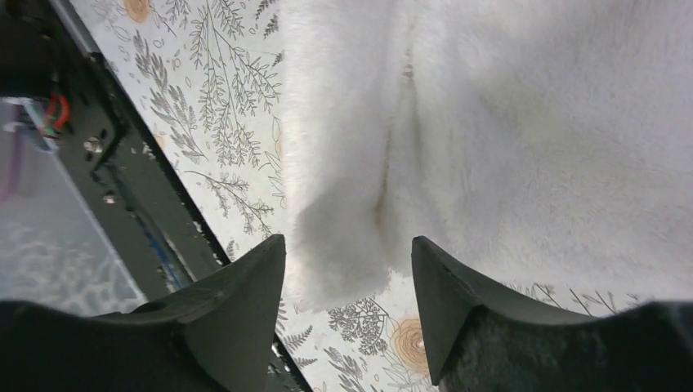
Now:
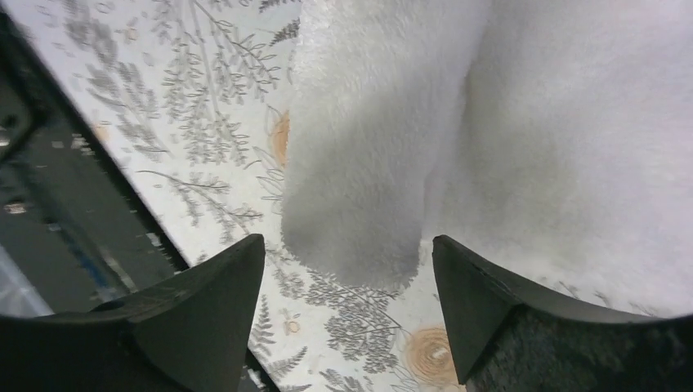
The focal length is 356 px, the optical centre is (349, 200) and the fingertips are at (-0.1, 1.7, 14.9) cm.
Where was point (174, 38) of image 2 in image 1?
[205, 64]
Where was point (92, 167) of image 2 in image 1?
[155, 168]
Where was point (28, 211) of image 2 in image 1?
[116, 202]
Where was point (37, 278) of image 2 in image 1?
[123, 254]
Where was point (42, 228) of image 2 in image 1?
[126, 214]
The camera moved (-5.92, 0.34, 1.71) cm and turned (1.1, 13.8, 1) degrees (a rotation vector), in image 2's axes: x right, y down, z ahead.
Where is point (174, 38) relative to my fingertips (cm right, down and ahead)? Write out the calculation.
Match in image 1: (205, 64)
Lens distortion: small
Without the rotation = (205, 64) rotated by (-1.1, -13.8, -1) degrees = (91, 57)
Parallax in x = 91 - 174 = -83 px
Pixels from centre = 91 - 349 = -258 px
Depth = (focal length * move right - pixels from centre * move ahead) / parallax = (356 * (-5.92) - (-258) * 1.71) / (-83) = (-2107.52 - (-441.18)) / (-83) = -1666.34 / (-83) = 20.1 cm
Right of the camera ~ -10.0 cm
Down from the camera ~ -9.3 cm
Offset = (right, down, depth) - fingertips = (-10.0, -9.3, 20.1) - (-0.1, 1.7, 14.9) = (-9.9, -11.0, 5.2) cm
Would closing now pinch that exact spot? no
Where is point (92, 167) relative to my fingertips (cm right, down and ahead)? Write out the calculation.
Match in image 1: (155, 168)
Lens distortion: small
Without the rotation = (155, 168) rotated by (-1.1, -13.8, -1) degrees = (24, 174)
Parallax in x = 24 - 92 = -68 px
Pixels from centre = 24 - 349 = -325 px
Depth = (focal length * move right - pixels from centre * move ahead) / parallax = (356 * (-5.92) - (-325) * 1.71) / (-68) = (-2107.52 - (-555.75)) / (-68) = -1551.77 / (-68) = 22.8 cm
Right of the camera ~ -16.7 cm
Down from the camera ~ -2.2 cm
Offset = (right, down, depth) - fingertips = (-16.7, -2.2, 22.8) - (-0.1, 1.7, 14.9) = (-16.6, -3.9, 7.9) cm
Would closing now pinch that exact spot? no
